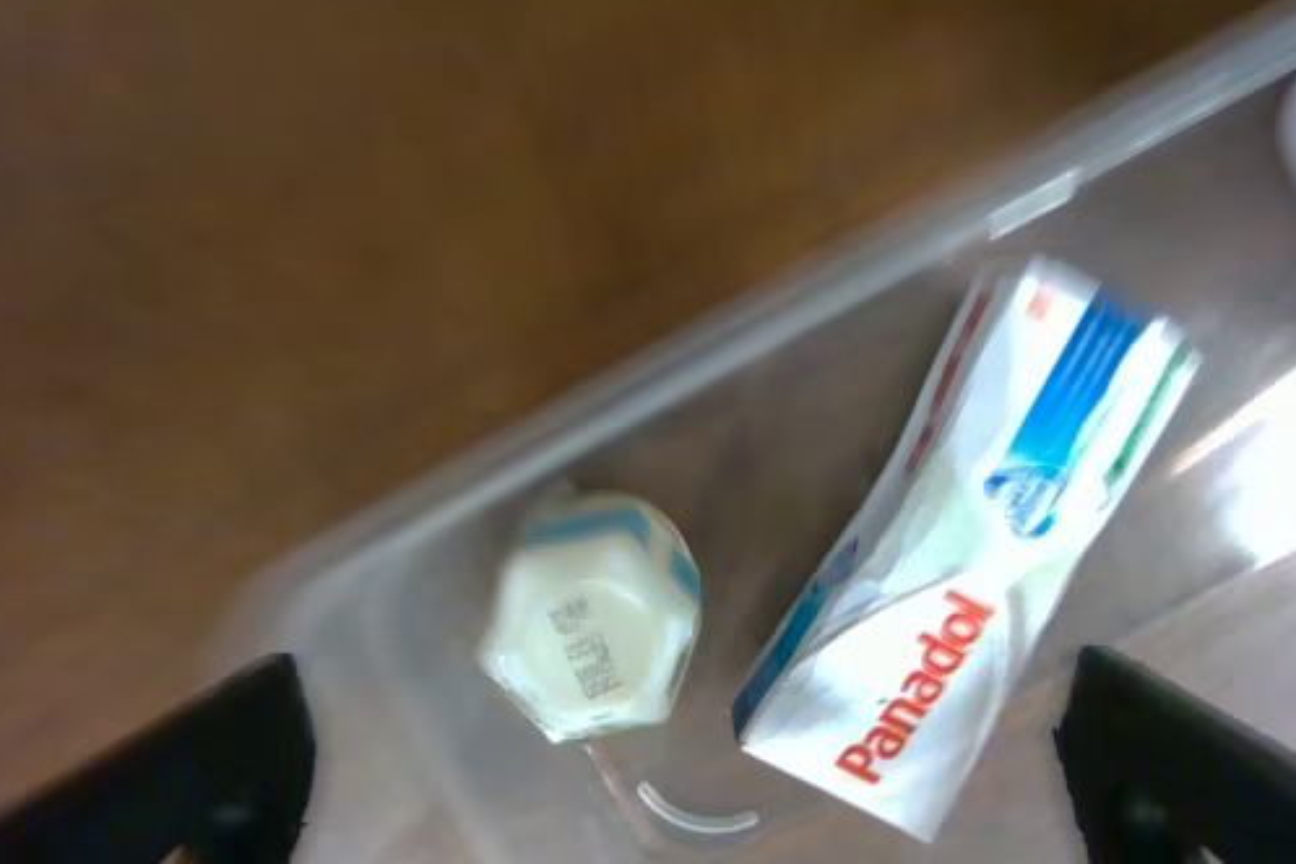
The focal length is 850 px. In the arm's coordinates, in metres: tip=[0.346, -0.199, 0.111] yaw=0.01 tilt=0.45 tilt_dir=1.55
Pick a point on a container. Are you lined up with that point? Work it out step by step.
Container: at (740, 425)
Spot straight below the gripper: (686, 553)
Gap right in the image ≈ 0.013 m
Gap up in the image ≈ 0.026 m
Image right, in the arm's axes = (cos(yaw), sin(yaw)) = (cos(0.01), sin(0.01)) = (1.000, 0.010)
Image up, in the arm's axes = (-sin(yaw), cos(yaw)) = (-0.010, 1.000)
Move = gap right · image right + gap up · image up = 0.013 · (1.000, 0.010) + 0.026 · (-0.010, 1.000) = (0.013, 0.026) m
Goal = tip + move = (0.346, -0.199) + (0.013, 0.026) = (0.359, -0.173) m
Length of the move = √(0.013² + 0.026²) = 0.029 m
Lined up (within 0.02 m)? 0.029 ≥ 0.02, so no
